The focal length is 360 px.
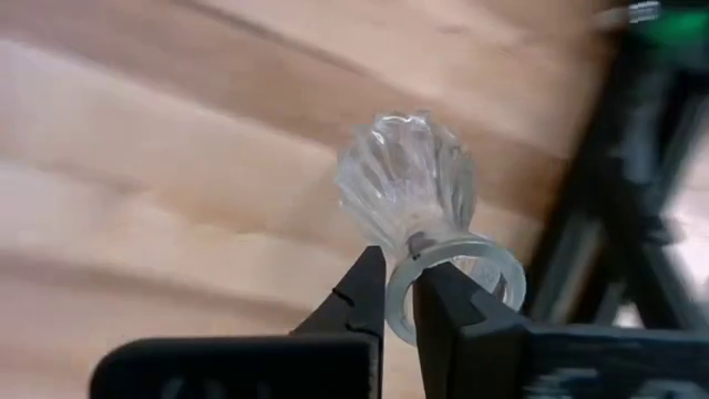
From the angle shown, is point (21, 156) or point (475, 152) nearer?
point (21, 156)

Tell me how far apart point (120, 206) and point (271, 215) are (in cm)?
6.9

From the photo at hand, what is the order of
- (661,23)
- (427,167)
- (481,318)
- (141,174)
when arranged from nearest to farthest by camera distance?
(481,318) < (427,167) < (141,174) < (661,23)

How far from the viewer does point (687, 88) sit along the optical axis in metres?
0.21

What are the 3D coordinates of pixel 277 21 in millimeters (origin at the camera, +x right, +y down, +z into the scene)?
(-39, -83, 167)

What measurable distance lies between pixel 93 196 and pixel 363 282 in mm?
147

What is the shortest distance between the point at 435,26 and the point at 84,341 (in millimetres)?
236

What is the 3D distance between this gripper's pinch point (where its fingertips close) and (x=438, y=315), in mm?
41

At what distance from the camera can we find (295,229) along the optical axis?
0.19m

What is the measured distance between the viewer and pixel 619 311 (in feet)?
0.78

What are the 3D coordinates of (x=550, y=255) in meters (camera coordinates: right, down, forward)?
(0.118, 0.035, 0.224)

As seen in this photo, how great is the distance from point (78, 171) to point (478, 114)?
201 mm

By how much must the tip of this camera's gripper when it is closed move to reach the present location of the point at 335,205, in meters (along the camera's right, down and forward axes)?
(-0.024, -0.015, 0.083)

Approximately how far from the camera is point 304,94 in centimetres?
17.7

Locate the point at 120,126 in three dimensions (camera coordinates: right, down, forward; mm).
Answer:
(-107, -32, 158)

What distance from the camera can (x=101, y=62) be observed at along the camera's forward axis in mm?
151

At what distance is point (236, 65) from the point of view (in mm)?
166

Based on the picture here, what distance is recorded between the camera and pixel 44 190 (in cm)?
15.5

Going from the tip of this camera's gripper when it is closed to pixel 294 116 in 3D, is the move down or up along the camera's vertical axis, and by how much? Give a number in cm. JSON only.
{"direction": "up", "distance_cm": 5.9}

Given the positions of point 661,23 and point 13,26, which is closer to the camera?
point 13,26

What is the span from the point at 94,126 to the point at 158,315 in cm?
9.4

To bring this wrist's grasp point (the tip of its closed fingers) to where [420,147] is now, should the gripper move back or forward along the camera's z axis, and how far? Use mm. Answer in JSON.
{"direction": "forward", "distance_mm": 31}

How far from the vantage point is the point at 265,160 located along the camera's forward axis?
0.18m

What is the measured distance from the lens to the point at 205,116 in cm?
16.6

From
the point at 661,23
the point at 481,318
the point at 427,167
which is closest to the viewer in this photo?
the point at 481,318

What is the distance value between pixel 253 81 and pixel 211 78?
1.9 centimetres
